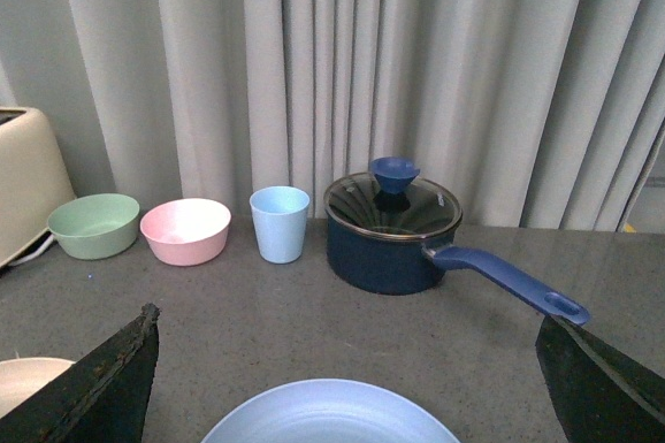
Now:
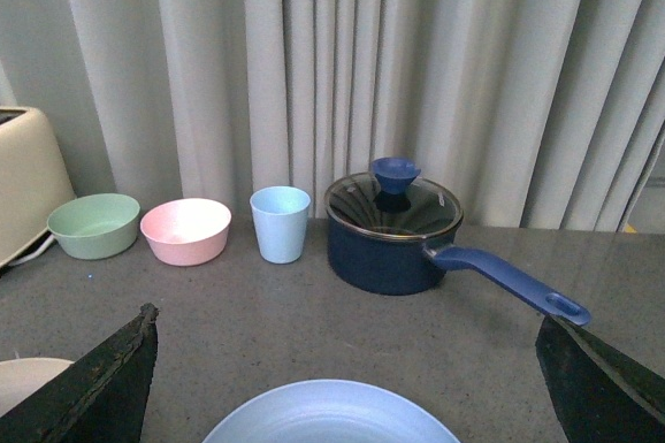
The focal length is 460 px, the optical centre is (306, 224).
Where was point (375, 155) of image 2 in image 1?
[374, 155]
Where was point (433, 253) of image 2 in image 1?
[432, 253]
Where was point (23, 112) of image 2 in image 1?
[23, 112]
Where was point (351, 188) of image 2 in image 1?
[350, 187]
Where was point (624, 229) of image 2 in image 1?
[623, 228]
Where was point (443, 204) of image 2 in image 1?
[442, 203]
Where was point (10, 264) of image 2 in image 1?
[11, 264]
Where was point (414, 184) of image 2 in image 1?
[414, 184]
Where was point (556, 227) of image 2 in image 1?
[555, 226]
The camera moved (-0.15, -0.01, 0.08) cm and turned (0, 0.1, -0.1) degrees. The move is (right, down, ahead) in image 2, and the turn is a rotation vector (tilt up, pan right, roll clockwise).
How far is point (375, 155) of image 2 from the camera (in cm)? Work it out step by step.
Same point in image 1: (374, 155)
Lens distortion: small
With the camera's turn undone = (374, 155) rotated by (0, -0.1, 0.1) degrees = (373, 155)
Parallax in x = 373 - 375 = -2 px, too small to triangulate
Estimated depth ≈ 64.6 cm
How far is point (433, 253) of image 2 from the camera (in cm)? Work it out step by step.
Same point in image 1: (432, 253)
Lens distortion: small
With the camera's turn undone = (432, 253) rotated by (0, -0.1, 0.1) degrees = (431, 253)
Parallax in x = 431 - 433 = -2 px, too small to triangulate
Estimated depth ≈ 50.4 cm
